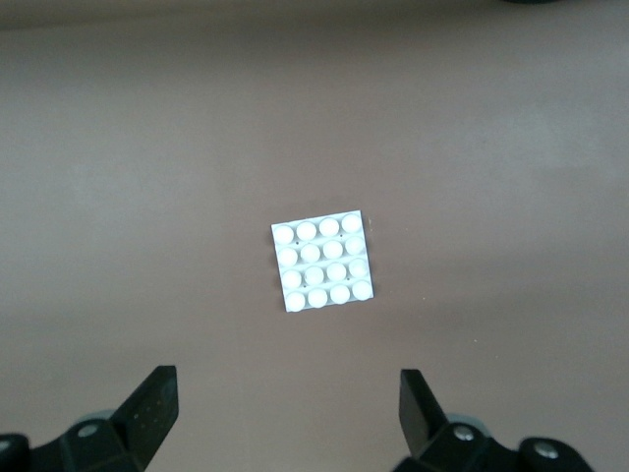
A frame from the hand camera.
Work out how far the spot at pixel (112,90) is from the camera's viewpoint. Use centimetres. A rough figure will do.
53 cm.
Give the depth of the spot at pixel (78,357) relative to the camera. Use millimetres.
553 mm.
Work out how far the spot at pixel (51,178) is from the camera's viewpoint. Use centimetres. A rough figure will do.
53 cm.
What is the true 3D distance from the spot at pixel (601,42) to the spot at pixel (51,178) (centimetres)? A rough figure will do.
80 cm.
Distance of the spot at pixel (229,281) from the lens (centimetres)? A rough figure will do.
55 cm.
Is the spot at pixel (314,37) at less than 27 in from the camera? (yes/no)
Yes.
